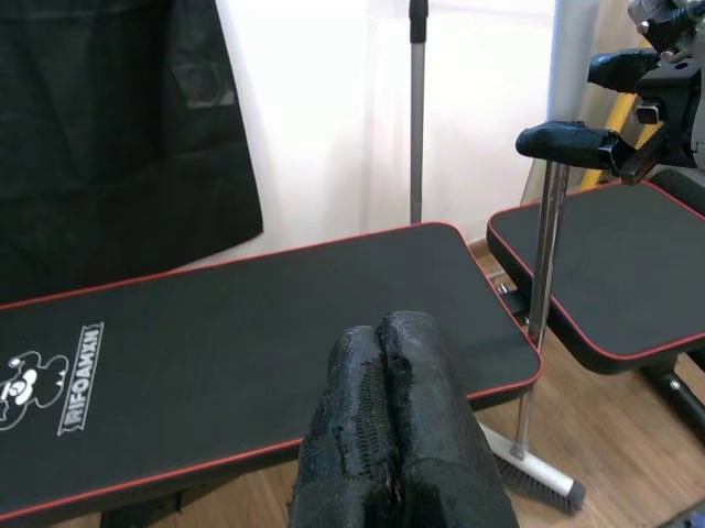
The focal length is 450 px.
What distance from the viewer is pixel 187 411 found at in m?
0.441

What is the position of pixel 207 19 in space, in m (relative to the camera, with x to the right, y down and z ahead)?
(-0.187, -0.303, 0.554)

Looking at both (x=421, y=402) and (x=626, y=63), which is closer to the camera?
(x=421, y=402)

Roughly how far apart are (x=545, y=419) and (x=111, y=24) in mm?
993

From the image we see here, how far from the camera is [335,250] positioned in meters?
0.605

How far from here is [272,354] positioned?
19.22 inches

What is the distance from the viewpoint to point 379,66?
762 mm

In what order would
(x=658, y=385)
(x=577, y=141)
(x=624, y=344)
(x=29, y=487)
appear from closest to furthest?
1. (x=577, y=141)
2. (x=29, y=487)
3. (x=624, y=344)
4. (x=658, y=385)

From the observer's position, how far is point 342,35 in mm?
699

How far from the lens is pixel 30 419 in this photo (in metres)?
0.437

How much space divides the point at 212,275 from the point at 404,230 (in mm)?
267

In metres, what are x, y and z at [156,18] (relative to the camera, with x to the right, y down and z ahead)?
(-0.237, -0.289, 0.525)

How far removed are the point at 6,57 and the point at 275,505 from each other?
0.767 m

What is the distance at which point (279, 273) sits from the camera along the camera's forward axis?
57.7 cm

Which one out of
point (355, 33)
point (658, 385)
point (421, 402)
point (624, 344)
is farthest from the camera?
point (658, 385)

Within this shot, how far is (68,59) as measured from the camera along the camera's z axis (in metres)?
0.501

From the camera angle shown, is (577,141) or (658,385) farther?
(658,385)

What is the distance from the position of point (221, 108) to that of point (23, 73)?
22.2 cm

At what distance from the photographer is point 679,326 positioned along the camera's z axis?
1.695 feet

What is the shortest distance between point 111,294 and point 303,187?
393 mm

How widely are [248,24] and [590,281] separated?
0.577 m

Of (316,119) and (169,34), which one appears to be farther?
(316,119)

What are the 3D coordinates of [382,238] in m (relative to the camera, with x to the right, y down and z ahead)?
(0.035, -0.033, 0.620)
